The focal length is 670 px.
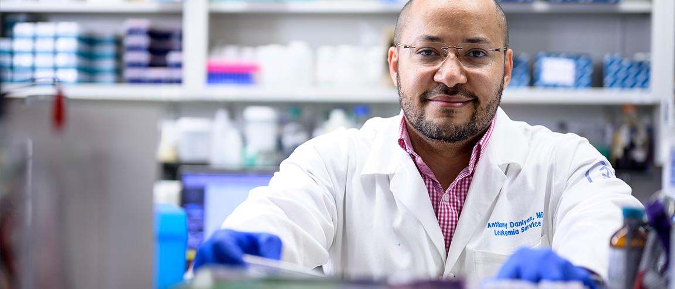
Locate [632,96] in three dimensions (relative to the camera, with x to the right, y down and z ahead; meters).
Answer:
(1.39, -0.23, 3.17)

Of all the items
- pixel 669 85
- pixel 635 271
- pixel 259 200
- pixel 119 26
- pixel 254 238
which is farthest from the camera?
pixel 119 26

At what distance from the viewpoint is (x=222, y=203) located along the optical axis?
10.2 feet

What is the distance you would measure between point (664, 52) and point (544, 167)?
184 centimetres

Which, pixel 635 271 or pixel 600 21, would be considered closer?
pixel 635 271

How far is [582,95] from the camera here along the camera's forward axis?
10.5 feet

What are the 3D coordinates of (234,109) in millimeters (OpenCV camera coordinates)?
(-562, -189, 3682)

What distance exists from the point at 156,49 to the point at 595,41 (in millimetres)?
2270

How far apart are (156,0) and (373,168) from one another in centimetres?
220

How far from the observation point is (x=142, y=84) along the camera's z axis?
343 cm

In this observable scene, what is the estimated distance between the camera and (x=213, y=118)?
370 centimetres

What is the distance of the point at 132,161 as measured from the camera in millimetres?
791

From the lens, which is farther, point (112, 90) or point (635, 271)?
point (112, 90)

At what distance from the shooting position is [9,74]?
342 cm

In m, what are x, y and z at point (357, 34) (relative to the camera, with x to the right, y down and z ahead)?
(0.11, -0.59, 3.61)

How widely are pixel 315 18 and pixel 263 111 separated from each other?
630mm

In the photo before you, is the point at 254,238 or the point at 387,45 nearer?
the point at 254,238

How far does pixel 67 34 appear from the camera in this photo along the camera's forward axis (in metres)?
3.37

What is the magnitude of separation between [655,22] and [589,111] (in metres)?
0.56

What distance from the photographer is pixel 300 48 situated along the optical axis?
3.33 meters

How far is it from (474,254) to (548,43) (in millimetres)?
2243

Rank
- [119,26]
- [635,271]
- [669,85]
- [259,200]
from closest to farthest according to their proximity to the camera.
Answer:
[635,271] → [259,200] → [669,85] → [119,26]

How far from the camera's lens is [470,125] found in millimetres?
1636
